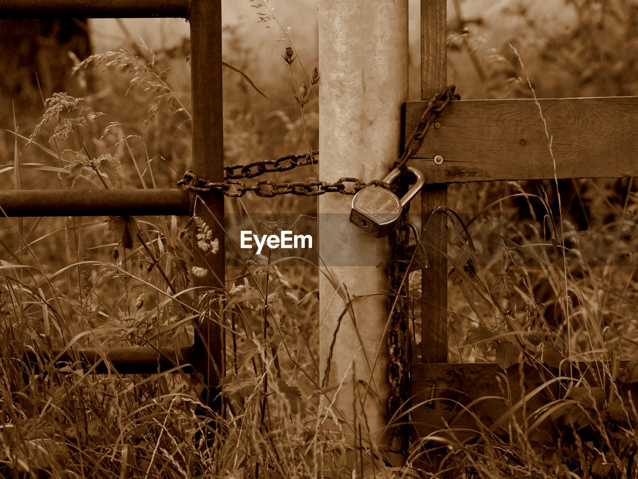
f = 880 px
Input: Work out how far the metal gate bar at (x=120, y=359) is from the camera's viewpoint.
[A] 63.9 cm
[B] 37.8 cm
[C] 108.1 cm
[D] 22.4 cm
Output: C
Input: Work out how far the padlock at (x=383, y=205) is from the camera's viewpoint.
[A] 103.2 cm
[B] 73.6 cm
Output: A
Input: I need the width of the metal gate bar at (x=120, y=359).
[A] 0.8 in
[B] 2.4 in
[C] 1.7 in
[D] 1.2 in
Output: D
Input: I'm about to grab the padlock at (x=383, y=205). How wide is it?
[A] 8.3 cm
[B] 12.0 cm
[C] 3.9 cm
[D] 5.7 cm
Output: D
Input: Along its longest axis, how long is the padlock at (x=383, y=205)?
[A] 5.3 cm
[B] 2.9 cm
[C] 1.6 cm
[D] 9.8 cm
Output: D
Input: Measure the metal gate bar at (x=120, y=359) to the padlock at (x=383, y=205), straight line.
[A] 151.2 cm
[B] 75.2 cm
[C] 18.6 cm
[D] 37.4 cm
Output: D
